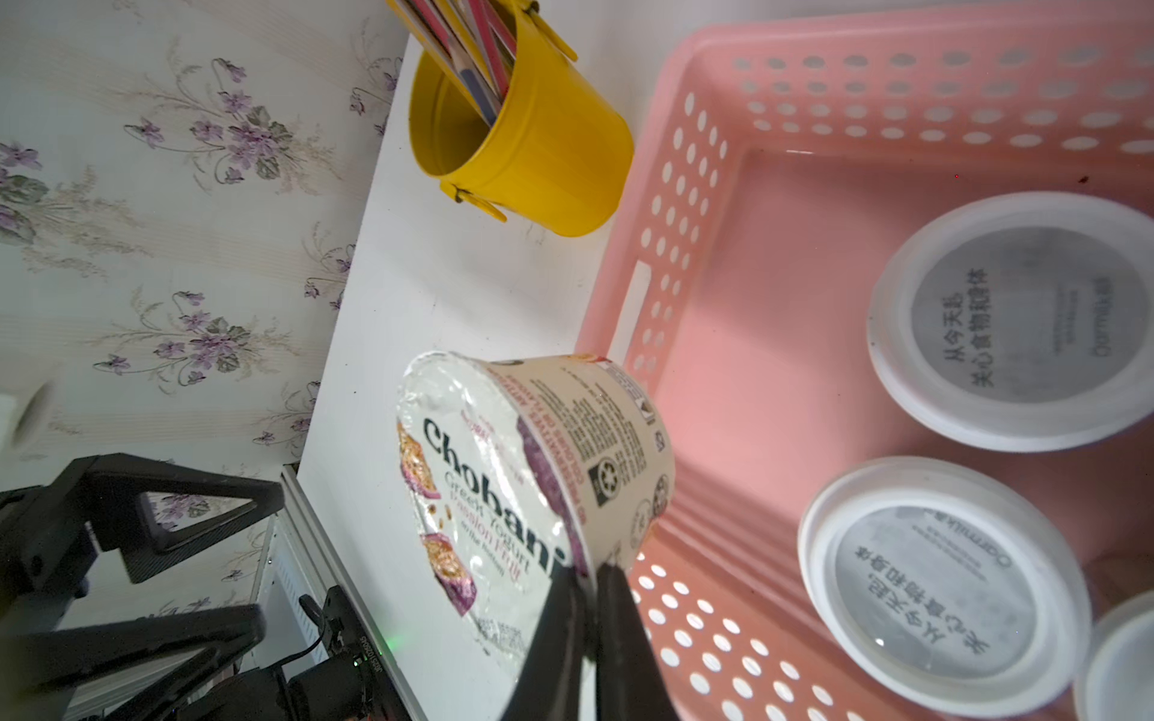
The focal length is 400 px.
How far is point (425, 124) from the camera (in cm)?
24.4
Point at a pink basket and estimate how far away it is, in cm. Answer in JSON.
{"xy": [827, 131], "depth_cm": 20.2}
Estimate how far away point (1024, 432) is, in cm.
11.5
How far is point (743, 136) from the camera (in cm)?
22.9
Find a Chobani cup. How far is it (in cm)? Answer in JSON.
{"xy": [535, 444], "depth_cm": 8.9}
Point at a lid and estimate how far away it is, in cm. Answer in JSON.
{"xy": [943, 574], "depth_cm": 12.5}
